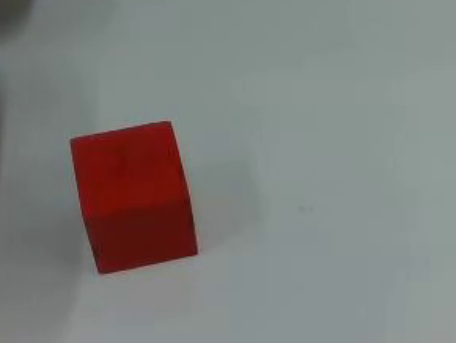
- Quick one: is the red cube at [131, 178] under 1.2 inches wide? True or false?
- False
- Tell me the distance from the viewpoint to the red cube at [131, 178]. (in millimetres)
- 439 millimetres
